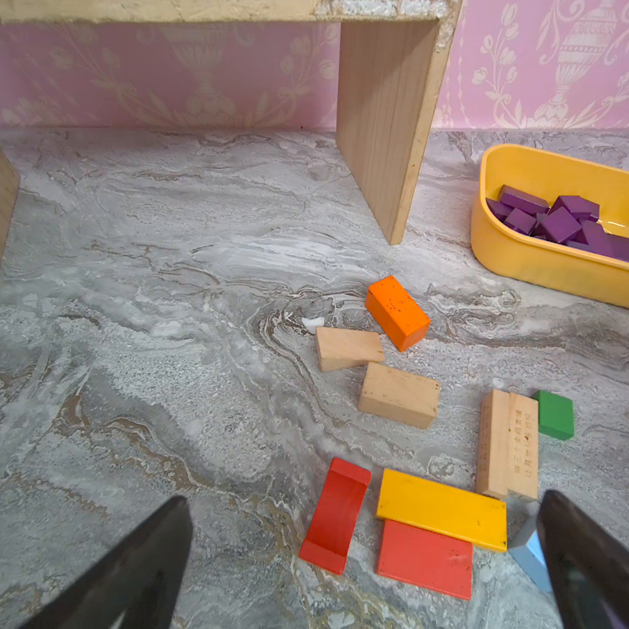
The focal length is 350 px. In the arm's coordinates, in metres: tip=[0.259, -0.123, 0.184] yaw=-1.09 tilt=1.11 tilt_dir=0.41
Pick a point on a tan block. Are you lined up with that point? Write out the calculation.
Tan block: pixel (399, 396)
Spot straight below the gripper: (332, 553)
Gap right in the picture ≈ 0.047 m
Gap up in the picture ≈ 0.096 m
Picture right, in the arm's axes = (cos(yaw), sin(yaw)) = (cos(-1.09), sin(-1.09)) = (0.462, -0.887)
Picture up, in the arm's axes = (-sin(yaw), cos(yaw)) = (0.887, 0.462)
Move = gap right * picture right + gap up * picture up = 0.047 * (0.462, -0.887) + 0.096 * (0.887, 0.462) = (0.107, 0.003) m
New position = tip + move = (0.259, -0.123) + (0.107, 0.003) = (0.366, -0.120) m
Distance to move = sqrt(0.107^2 + 0.003^2) = 0.107 m
Lined up (within 0.02 m)? 0.107 >= 0.02, so no
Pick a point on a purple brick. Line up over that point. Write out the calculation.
Purple brick: pixel (585, 210)
Spot straight below the gripper: (332, 553)
Gap right in the picture ≈ 0.271 m
Gap up in the picture ≈ 0.311 m
Picture right, in the arm's axes = (cos(yaw), sin(yaw)) = (cos(-1.09), sin(-1.09)) = (0.462, -0.887)
Picture up, in the arm's axes = (-sin(yaw), cos(yaw)) = (0.887, 0.462)
Move = gap right * picture right + gap up * picture up = 0.271 * (0.462, -0.887) + 0.311 * (0.887, 0.462) = (0.401, -0.097) m
New position = tip + move = (0.259, -0.123) + (0.401, -0.097) = (0.660, -0.220) m
Distance to move = sqrt(0.401^2 + (-0.097)^2) = 0.413 m
Lined up before the move (within 0.02 m)? 0.413 >= 0.02, so no
